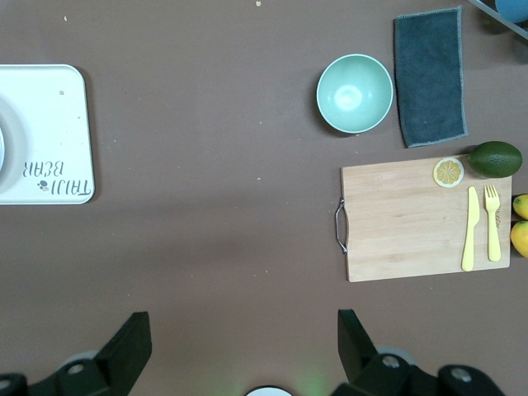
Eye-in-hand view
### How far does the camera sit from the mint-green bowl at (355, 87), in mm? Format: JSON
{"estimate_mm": 585}

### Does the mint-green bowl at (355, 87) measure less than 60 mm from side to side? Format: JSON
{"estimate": false}

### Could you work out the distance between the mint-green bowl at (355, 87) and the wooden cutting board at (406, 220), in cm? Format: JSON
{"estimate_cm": 27.9}

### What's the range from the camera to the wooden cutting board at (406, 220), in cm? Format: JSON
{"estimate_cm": 63.4}

